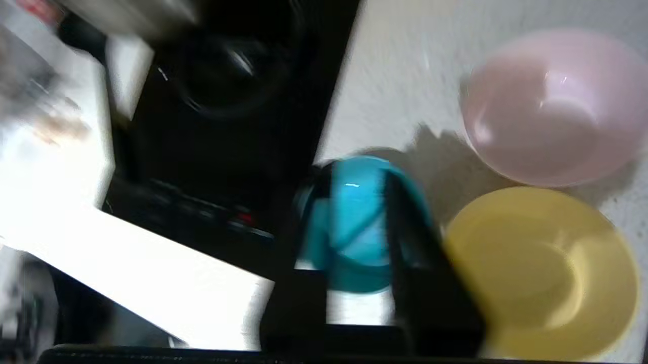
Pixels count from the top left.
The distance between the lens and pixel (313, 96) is 35.7 cm.
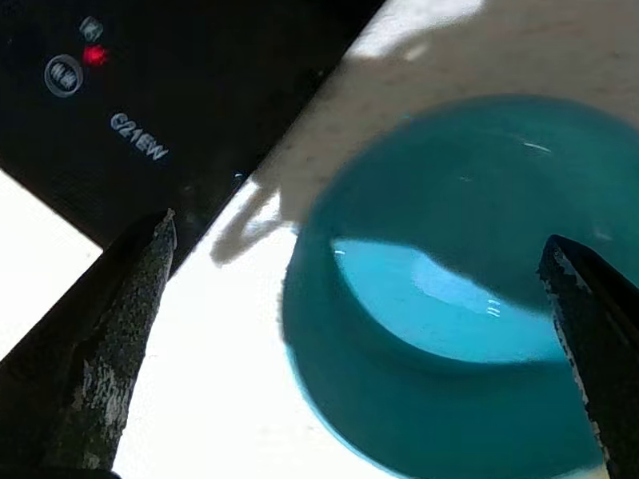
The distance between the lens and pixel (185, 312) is 19.1 cm.
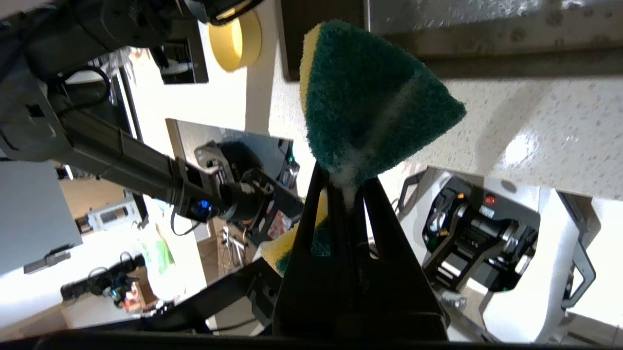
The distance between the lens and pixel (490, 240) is 99.1 cm.
